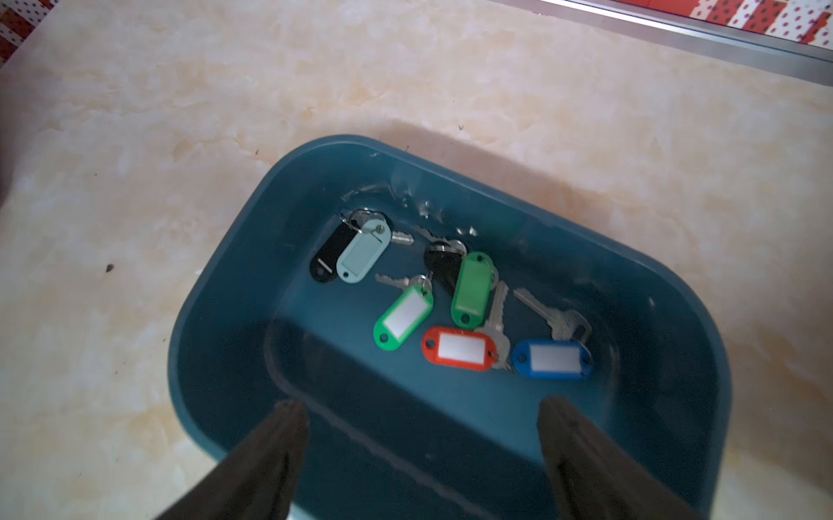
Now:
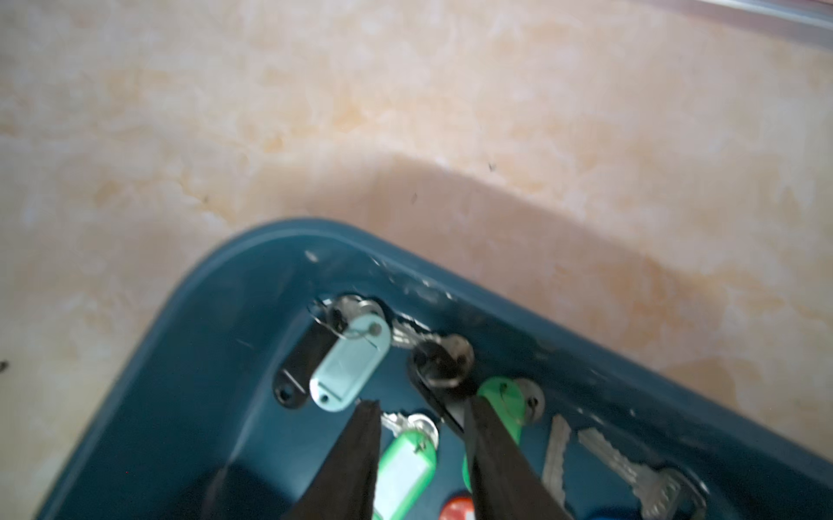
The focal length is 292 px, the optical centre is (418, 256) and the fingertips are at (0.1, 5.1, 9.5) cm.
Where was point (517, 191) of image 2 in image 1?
[478, 143]
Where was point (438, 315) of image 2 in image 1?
[426, 220]
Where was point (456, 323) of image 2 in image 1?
[437, 224]
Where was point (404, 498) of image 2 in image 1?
[410, 324]
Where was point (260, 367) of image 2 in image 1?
[297, 261]
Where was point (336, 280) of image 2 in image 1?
[354, 197]
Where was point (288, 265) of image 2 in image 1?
[327, 179]
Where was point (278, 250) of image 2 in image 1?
[326, 161]
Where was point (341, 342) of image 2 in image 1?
[358, 235]
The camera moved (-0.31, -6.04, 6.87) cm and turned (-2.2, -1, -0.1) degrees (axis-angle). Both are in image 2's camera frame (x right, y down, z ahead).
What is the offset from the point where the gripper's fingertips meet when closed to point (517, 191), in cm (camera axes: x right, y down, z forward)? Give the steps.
Same point in image 1: (478, 143)
Lens distortion: small, but non-square pixels can throw off triangulation
Depth ~ 16.2 cm
Right of the camera ~ 5.5 cm
Down from the camera ~ -3.4 cm
Offset = (right, down, depth) - fingertips = (5.5, -3.4, 16.2) - (0.1, 5.1, 9.5) = (5.4, -8.5, 6.7) cm
Between the fingers? no
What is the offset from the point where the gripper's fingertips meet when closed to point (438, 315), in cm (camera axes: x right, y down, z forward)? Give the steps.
Same point in image 1: (426, 220)
Lens distortion: small
Without the rotation = (426, 220) rotated by (2.2, 1, 0.1) degrees = (431, 209)
Parallax in y = 209 - 315 = -106 px
Pixels from centre = 209 - 256 = -47 px
Depth = (focal length * move down - pixels from centre * move ahead) / parallax = (292 * (-6.04) - (-47) * 6.87) / (-106) = (-1763.68 - (-322.89)) / (-106) = -1440.79 / (-106) = 13.6 cm
Right of the camera ~ 0.9 cm
Down from the camera ~ 2.6 cm
Offset = (right, down, depth) - fingertips = (0.9, 2.6, 13.6) - (0.1, 5.1, 9.5) = (0.8, -2.5, 4.1) cm
Between the fingers? no
